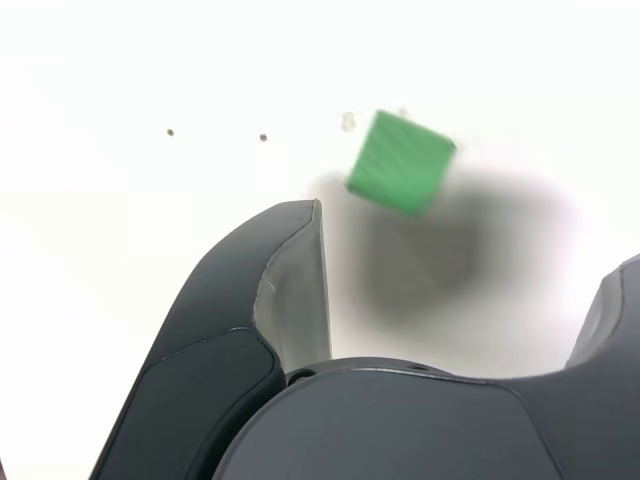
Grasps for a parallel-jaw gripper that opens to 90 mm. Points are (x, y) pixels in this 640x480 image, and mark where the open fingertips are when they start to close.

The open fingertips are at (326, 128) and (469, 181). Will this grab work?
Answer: Yes

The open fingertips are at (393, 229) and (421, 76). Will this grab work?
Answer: Yes

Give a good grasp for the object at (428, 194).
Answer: [[341, 135], [451, 180]]

